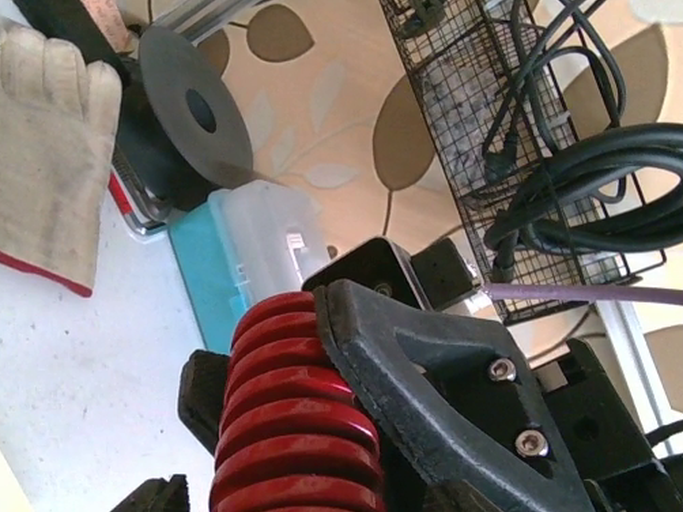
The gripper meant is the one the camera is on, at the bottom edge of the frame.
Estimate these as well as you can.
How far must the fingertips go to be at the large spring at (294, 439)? approx 1.6 centimetres
